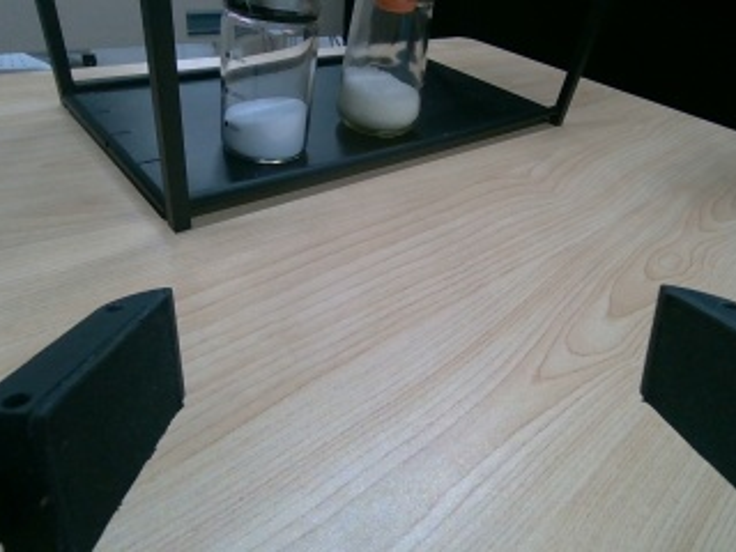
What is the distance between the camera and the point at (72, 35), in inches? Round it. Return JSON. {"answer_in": 49}
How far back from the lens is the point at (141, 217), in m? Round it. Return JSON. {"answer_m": 0.30}
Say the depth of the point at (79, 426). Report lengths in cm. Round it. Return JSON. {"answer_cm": 6}
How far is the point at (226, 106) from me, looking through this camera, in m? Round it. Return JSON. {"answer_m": 0.35}
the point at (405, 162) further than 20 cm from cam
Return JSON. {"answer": true}
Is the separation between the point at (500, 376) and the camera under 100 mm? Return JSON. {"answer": false}
